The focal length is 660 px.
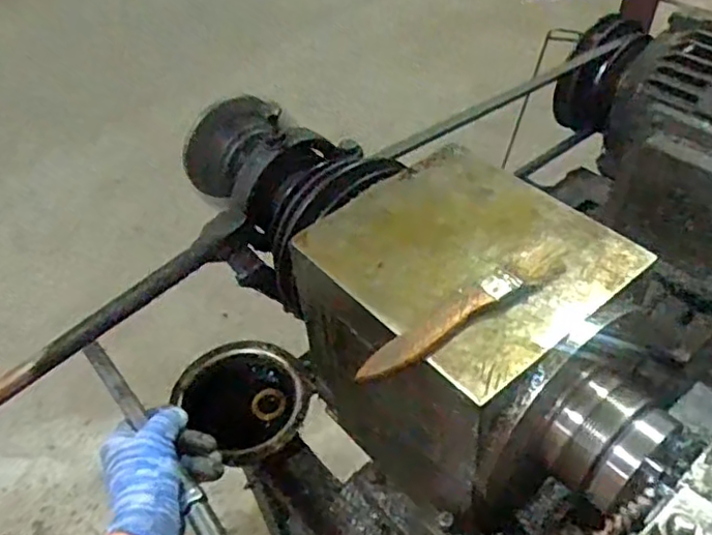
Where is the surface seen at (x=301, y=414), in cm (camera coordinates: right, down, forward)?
(-5.3, 14.2, 63.9)

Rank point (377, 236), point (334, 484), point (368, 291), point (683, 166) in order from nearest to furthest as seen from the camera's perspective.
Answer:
point (368, 291) < point (377, 236) < point (683, 166) < point (334, 484)

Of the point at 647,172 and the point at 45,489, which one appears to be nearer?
the point at 647,172

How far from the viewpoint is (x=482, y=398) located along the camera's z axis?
343 mm

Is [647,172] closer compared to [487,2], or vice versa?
[647,172]

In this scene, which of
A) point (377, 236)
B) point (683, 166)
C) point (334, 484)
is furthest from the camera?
point (334, 484)

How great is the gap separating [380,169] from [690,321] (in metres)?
0.339

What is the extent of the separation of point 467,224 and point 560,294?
3.35 inches

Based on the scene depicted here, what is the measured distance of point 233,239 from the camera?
1.845 ft

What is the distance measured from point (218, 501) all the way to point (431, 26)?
1.545m

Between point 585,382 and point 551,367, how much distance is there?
0.147ft

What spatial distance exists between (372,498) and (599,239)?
339 millimetres

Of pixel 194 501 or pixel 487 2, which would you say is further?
pixel 487 2

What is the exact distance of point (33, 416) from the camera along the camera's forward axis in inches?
58.66

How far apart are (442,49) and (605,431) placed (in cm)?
189.8

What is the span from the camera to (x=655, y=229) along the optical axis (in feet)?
1.926

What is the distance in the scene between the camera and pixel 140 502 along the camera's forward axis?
0.461 m

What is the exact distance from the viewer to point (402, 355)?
361mm

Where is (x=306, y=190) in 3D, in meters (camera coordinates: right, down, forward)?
(-0.045, -0.071, 0.604)

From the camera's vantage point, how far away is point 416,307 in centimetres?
38.8

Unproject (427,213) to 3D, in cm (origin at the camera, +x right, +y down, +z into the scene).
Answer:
(5.0, -3.7, 45.7)

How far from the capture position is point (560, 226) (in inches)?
16.75

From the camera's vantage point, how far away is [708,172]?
0.527 metres
